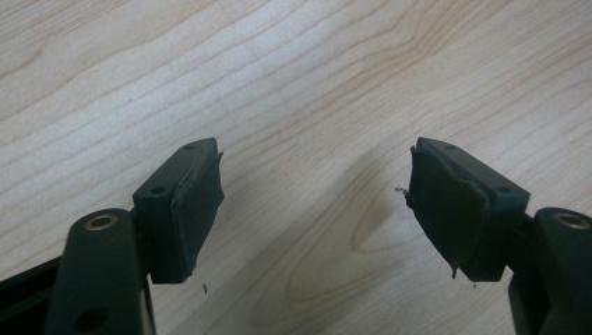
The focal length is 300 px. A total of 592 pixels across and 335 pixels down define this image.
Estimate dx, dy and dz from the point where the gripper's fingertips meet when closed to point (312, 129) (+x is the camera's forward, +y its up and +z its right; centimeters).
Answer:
(1.3, 1.1, 0.2)

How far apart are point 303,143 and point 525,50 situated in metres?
0.10

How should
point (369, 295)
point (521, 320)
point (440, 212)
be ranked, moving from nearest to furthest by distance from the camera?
point (521, 320), point (440, 212), point (369, 295)

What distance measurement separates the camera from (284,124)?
4.73 inches

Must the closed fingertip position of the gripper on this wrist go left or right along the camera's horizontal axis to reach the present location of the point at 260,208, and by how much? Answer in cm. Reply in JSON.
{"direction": "left", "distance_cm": 1.8}

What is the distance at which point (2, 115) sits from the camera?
0.11m

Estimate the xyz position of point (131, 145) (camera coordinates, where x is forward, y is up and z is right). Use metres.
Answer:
(0.116, 0.008, -0.063)

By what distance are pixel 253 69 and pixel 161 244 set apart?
7.9 centimetres

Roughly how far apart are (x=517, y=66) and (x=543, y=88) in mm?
15

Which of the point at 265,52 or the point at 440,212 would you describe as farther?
the point at 265,52

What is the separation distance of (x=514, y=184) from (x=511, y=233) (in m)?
0.01

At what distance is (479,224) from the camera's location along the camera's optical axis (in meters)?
0.07

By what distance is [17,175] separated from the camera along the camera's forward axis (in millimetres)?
112

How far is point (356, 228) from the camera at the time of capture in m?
0.12

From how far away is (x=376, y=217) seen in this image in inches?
4.60

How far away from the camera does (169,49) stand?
122 mm

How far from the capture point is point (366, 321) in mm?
111

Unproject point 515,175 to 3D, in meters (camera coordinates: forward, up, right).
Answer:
(0.122, -0.003, 0.089)

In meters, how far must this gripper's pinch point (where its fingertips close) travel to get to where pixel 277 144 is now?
0.02

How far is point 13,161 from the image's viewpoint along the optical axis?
0.369 ft

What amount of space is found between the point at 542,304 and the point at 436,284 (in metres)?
0.06

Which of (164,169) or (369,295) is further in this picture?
(369,295)

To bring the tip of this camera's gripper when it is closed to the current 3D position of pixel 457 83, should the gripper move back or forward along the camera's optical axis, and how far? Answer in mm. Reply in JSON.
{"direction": "forward", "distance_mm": 19}

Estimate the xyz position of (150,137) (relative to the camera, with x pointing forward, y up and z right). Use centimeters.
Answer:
(11.6, 1.2, -5.6)

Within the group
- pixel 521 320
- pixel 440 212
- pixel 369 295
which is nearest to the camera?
pixel 521 320

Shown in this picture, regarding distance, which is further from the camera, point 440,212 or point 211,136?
point 211,136
